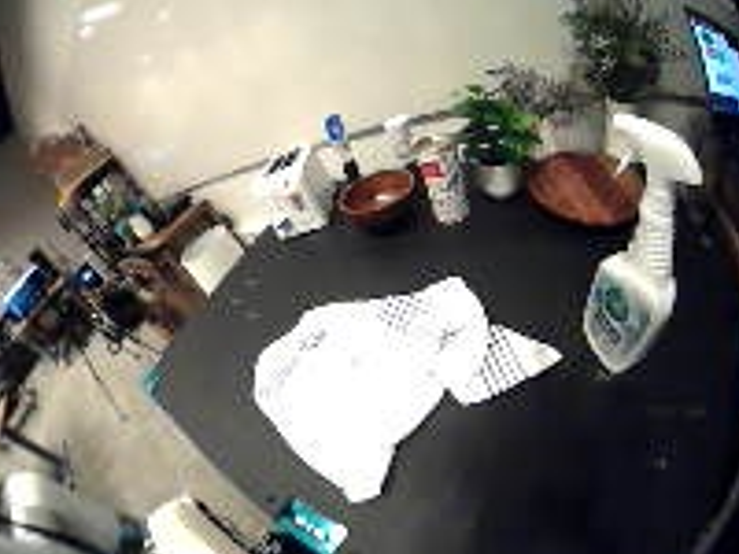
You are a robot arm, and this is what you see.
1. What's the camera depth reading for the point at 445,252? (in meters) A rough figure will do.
0.56 meters.
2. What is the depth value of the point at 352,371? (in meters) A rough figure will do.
0.43 meters.
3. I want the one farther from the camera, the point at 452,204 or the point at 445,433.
The point at 452,204.
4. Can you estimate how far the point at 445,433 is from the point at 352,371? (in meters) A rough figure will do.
0.16 meters.
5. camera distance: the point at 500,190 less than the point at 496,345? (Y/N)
N.
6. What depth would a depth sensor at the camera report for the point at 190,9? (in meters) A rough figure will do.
0.59 meters.
